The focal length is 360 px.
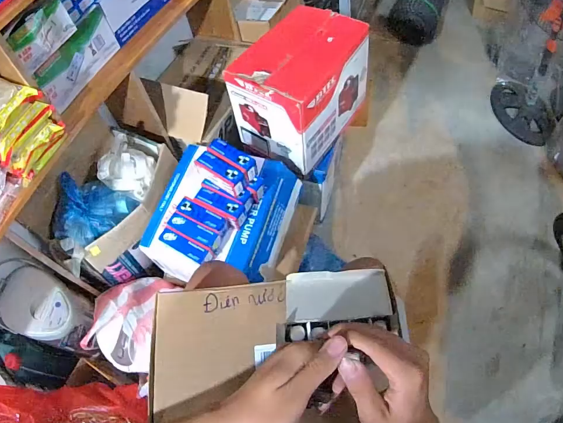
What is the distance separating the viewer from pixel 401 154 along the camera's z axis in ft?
4.489

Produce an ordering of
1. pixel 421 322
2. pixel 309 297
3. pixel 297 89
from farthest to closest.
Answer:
pixel 421 322 > pixel 297 89 > pixel 309 297

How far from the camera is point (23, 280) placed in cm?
75.9

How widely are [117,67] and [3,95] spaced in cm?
32.6

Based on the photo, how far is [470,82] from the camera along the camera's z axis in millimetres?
1572

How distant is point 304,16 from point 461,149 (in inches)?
34.15

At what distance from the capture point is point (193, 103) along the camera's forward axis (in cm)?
92.2

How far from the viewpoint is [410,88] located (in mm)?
1535

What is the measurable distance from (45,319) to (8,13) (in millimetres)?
705

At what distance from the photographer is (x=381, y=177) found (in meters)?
1.311

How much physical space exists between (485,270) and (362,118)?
0.791 meters

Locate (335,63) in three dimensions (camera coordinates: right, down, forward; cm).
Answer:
(14.1, -35.0, 81.3)

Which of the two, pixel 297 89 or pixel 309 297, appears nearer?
pixel 309 297

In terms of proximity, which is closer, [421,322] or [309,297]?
[309,297]

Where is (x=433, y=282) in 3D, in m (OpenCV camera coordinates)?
(0.521, 0.237, 1.125)

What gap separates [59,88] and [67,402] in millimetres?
817

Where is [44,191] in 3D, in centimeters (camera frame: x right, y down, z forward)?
(-64.7, -5.0, 83.4)

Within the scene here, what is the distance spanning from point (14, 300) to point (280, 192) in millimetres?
753

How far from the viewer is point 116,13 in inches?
28.88

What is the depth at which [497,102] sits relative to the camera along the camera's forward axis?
1.473 m

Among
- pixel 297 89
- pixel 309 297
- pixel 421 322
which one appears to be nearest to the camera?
pixel 309 297

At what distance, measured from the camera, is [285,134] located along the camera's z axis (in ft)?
2.798
